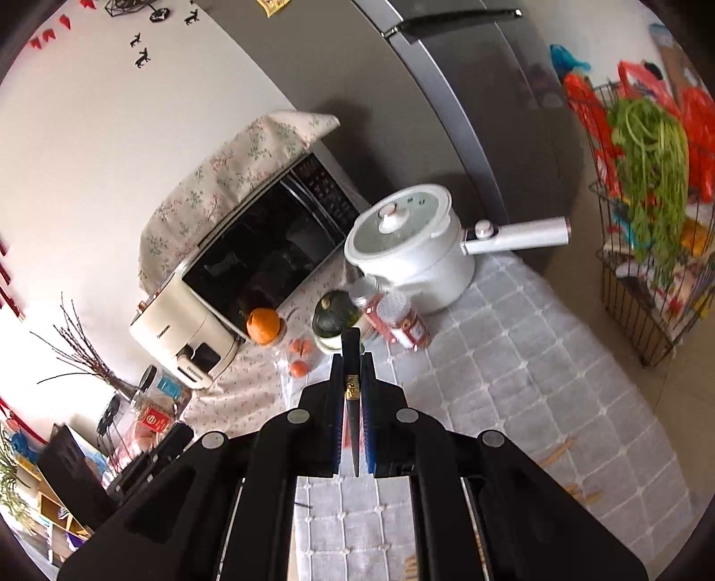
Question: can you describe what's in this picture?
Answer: a tilted view from above a gripper shows a table with a grey checked cover holding a white pot, jars and a microwave, with a fridge and a wire basket of groceries nearby.

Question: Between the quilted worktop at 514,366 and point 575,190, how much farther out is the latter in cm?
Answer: About 43.4 cm

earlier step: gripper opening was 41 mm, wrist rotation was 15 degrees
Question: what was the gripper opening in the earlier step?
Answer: 41 mm

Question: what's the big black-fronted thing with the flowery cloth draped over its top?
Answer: it's a microwave.

